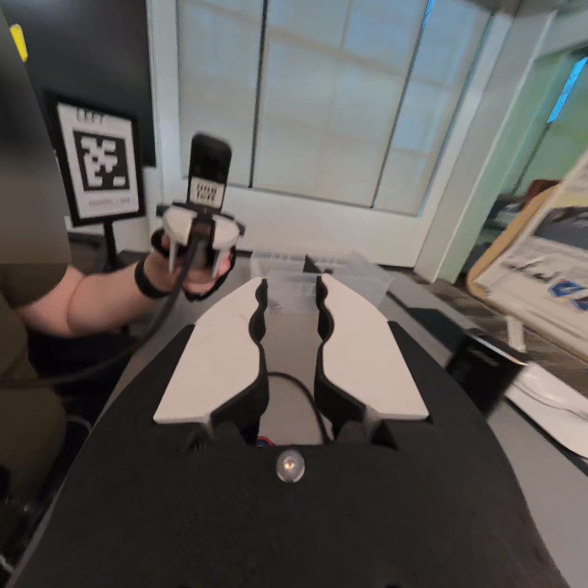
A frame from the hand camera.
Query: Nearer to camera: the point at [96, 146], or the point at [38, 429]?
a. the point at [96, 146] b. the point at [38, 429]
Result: b
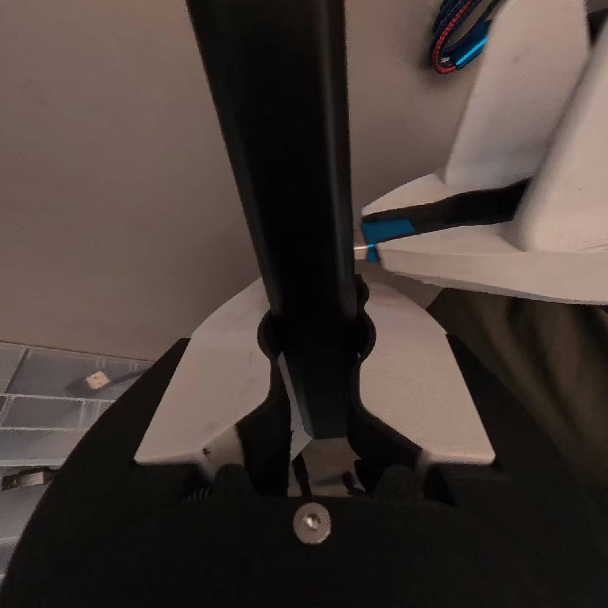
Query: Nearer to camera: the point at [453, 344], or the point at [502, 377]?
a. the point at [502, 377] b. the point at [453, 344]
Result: b
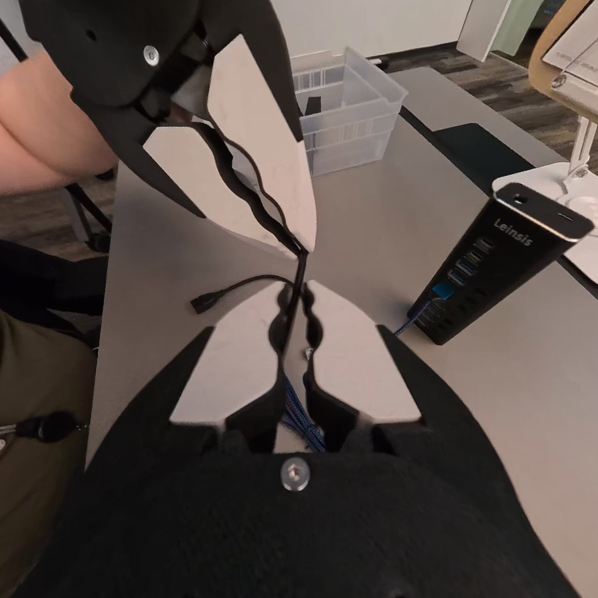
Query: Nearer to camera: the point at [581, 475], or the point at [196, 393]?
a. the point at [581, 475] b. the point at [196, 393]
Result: b
